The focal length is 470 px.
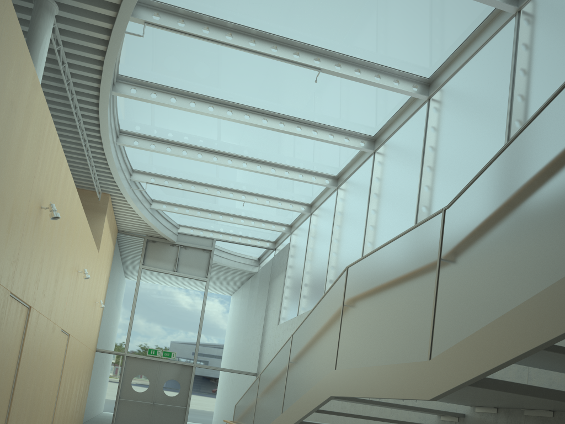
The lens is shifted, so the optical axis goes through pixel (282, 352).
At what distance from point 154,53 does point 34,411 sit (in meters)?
5.39

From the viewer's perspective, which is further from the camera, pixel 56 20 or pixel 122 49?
pixel 122 49

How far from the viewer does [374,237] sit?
7850mm

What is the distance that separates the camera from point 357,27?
19.2ft

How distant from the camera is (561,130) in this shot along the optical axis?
2194 mm

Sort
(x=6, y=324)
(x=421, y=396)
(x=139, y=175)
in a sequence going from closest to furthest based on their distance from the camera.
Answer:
(x=421, y=396) → (x=6, y=324) → (x=139, y=175)

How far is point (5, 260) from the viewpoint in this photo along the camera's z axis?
4574mm

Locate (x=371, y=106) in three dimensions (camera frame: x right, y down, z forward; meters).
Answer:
(1.42, -3.91, 7.45)

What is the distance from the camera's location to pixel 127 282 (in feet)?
44.7

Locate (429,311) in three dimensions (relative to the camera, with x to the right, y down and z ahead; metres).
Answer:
(0.95, -0.26, 3.02)

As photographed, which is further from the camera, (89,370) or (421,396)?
(89,370)

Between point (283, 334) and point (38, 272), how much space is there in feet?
23.2

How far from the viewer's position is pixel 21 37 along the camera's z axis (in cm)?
403

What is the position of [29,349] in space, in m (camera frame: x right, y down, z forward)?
(-3.25, -0.03, 6.03)

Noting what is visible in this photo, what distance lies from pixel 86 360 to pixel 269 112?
7346 millimetres

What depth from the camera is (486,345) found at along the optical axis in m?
2.42

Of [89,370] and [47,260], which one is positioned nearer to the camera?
[47,260]

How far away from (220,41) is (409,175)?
10.4ft

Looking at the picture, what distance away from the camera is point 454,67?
621cm

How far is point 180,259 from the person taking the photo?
46.5ft

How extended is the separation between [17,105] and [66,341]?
5.15m

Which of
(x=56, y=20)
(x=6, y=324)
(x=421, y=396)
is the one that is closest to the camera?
(x=421, y=396)

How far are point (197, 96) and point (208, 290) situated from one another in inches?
282
